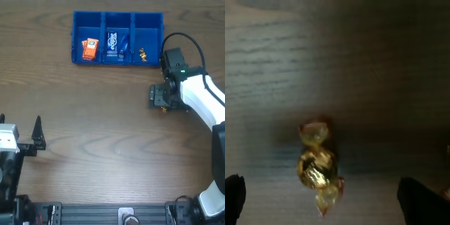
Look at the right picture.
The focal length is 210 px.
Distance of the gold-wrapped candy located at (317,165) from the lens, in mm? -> 105 mm.
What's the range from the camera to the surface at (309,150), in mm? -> 109 mm.
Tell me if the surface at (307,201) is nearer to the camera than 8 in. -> Yes.
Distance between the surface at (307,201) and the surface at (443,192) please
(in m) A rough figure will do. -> 0.08 m.
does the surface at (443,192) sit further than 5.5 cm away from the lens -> Yes.
